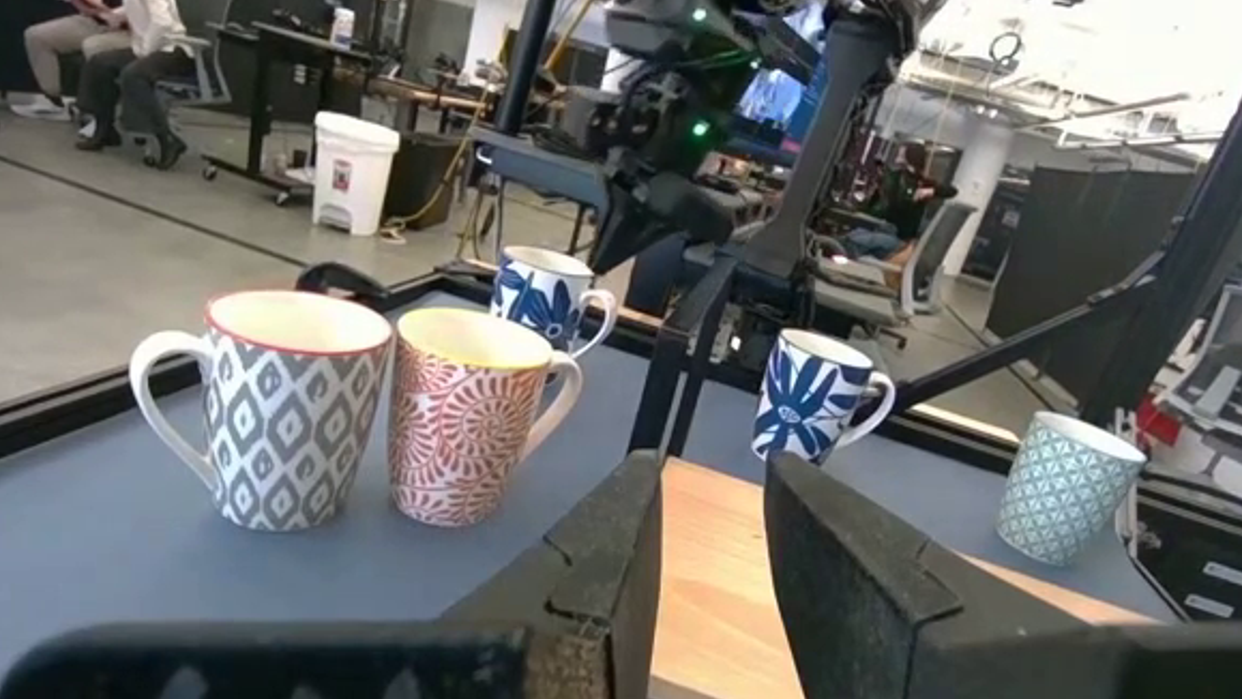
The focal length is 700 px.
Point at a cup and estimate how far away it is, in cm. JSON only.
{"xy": [290, 352], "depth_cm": 30.4}
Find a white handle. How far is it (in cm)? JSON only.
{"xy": [170, 341], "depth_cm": 30.6}
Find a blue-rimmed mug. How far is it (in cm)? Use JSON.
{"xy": [824, 380], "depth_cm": 53.0}
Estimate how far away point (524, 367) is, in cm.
35.7
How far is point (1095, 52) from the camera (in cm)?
397.6
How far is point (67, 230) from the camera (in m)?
2.746
